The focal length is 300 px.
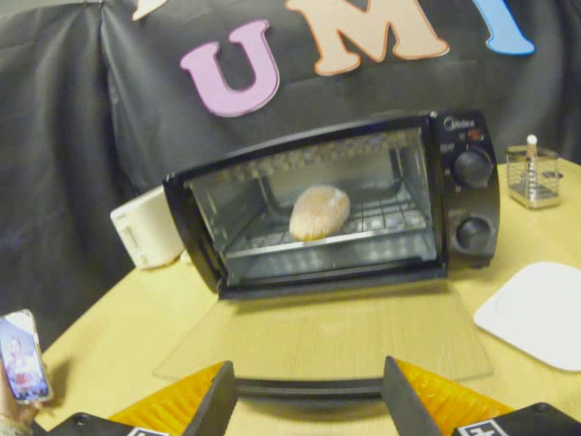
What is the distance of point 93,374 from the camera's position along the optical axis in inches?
11.11

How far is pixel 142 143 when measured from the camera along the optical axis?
0.91 meters

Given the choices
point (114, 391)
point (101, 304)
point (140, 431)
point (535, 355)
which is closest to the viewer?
point (140, 431)

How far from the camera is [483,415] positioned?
2.48 inches

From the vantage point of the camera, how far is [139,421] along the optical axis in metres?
0.07

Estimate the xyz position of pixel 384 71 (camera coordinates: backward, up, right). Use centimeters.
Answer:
(-65.8, 44.8, 23.4)

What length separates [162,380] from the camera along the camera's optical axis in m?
0.25

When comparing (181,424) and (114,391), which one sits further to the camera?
(114,391)

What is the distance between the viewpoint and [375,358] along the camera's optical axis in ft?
0.72

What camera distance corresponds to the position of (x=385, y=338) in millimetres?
241

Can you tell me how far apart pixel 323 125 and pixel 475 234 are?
0.61 meters

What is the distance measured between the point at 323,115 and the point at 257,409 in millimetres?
766

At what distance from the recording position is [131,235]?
593 millimetres

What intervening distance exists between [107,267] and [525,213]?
1.12 metres

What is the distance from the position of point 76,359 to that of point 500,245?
66.4 centimetres

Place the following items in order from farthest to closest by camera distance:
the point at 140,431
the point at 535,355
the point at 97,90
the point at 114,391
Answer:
the point at 97,90, the point at 114,391, the point at 535,355, the point at 140,431

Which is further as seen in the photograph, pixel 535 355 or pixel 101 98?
pixel 101 98

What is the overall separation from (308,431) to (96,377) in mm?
305

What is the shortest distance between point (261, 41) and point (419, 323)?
864 millimetres

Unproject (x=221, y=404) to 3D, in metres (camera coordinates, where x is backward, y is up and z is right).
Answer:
(-0.104, -0.094, -0.033)

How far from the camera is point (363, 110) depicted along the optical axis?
28.55 inches

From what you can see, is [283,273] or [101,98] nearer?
[283,273]

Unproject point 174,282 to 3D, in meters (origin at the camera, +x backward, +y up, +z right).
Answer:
(-0.503, -0.131, -0.215)
